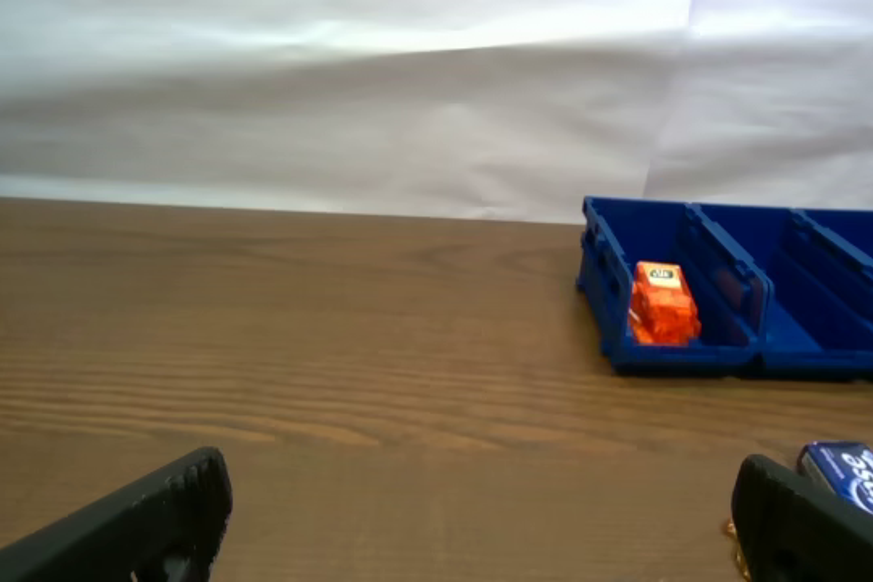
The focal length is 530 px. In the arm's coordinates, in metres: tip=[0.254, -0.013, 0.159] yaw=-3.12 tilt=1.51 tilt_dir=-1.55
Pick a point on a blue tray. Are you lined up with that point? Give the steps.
Blue tray: pixel (839, 293)
Going straight down, the gripper lands: below the picture
Error right in the picture ≈ 0.284 m
Error up in the picture ≈ 0.316 m
Picture right, in the arm's axes = (cos(yaw), sin(yaw)) = (cos(-3.12), sin(-3.12)) = (-1.000, -0.022)
Picture up, in the arm's axes = (-sin(yaw), cos(yaw)) = (0.022, -1.000)
Move = error right × picture right + error up × picture up = 0.284 × (-1.000, -0.022) + 0.316 × (0.022, -1.000) = (-0.277, -0.322) m
New position = tip + move = (0.254, -0.013) + (-0.277, -0.322) = (-0.023, -0.335) m
Length of the move = √((-0.277)² + (-0.322)²) = 0.425 m
Lined up (within 0.02 m)? 0.425 ≥ 0.02, so no
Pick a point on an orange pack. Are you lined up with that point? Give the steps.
Orange pack: pixel (663, 307)
Going straight down, the gripper lands: below the picture
Error right in the picture ≈ 0.135 m
Error up in the picture ≈ 0.279 m
Picture right, in the arm's axes = (cos(yaw), sin(yaw)) = (cos(-3.12), sin(-3.12)) = (-1.000, -0.022)
Picture up, in the arm's axes = (-sin(yaw), cos(yaw)) = (0.022, -1.000)
Move = error right × picture right + error up × picture up = 0.135 × (-1.000, -0.022) + 0.279 × (0.022, -1.000) = (-0.129, -0.282) m
New position = tip + move = (0.254, -0.013) + (-0.129, -0.282) = (0.125, -0.295) m
Length of the move = √((-0.129)² + (-0.282)²) = 0.310 m
Lined up (within 0.02 m)? 0.310 ≥ 0.02, so no
